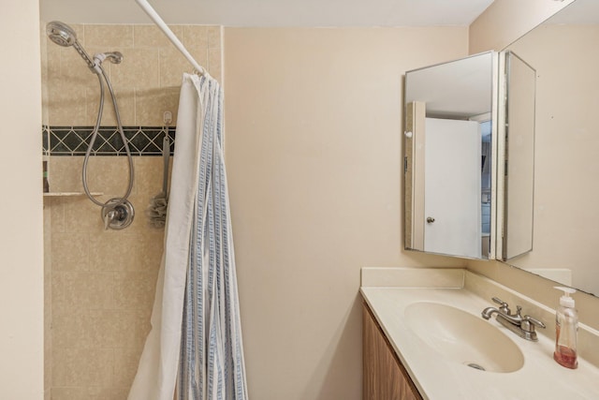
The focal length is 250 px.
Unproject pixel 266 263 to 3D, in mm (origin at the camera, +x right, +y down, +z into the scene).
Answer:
(-178, 340, 1315)

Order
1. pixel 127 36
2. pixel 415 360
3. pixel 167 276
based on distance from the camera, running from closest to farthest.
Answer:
1. pixel 415 360
2. pixel 167 276
3. pixel 127 36

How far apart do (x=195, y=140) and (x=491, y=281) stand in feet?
4.88

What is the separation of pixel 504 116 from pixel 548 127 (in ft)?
0.72

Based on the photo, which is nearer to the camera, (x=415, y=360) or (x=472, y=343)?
(x=415, y=360)

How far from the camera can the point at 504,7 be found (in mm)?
1071

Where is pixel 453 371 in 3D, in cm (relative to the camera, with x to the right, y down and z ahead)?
(44, 49, 71)

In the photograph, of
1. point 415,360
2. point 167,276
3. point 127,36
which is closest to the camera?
point 415,360

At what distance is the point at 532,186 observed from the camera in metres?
0.94

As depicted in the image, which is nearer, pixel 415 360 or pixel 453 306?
pixel 415 360

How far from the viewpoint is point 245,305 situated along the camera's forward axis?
1.31 m

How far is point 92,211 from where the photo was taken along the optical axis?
1.27 meters

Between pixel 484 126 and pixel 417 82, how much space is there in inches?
15.0

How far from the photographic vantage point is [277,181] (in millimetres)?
1313

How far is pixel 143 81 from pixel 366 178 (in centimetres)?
125

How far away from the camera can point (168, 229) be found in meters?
1.03

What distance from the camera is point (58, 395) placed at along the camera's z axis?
1279 mm

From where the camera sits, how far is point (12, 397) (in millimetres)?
269

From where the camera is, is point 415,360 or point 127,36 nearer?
point 415,360

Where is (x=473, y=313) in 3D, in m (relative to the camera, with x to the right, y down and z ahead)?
(0.74, 0.49, 1.06)

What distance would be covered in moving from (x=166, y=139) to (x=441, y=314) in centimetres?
157

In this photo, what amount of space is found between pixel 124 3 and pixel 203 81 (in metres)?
0.55

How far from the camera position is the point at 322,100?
1.30 meters
